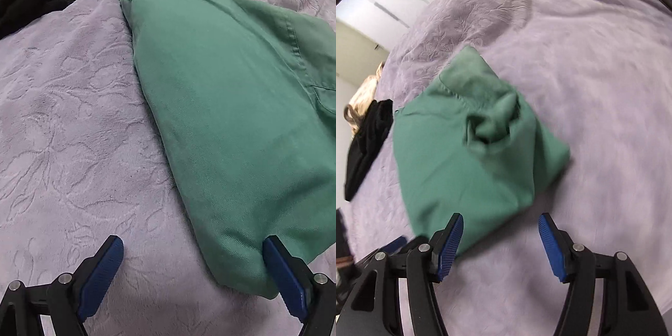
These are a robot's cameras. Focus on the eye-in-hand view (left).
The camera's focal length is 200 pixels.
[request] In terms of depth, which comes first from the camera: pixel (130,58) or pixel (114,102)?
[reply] pixel (114,102)
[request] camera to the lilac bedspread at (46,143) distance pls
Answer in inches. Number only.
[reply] 5.0
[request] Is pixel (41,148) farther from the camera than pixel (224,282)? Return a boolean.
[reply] True
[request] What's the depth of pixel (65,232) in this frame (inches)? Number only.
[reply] 4.2
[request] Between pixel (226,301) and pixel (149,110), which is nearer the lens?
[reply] pixel (226,301)
